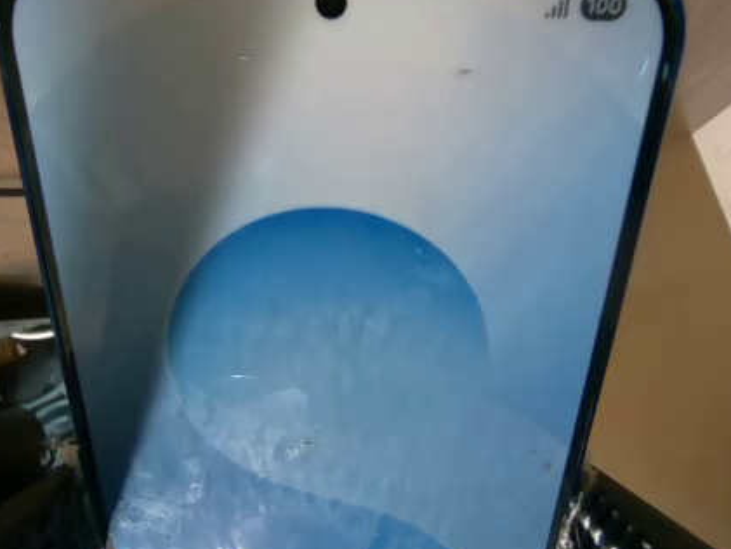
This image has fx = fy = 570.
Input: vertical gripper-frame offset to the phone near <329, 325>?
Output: 3.6 centimetres up
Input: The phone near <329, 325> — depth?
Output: 7.3 centimetres
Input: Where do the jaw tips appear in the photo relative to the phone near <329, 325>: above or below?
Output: below
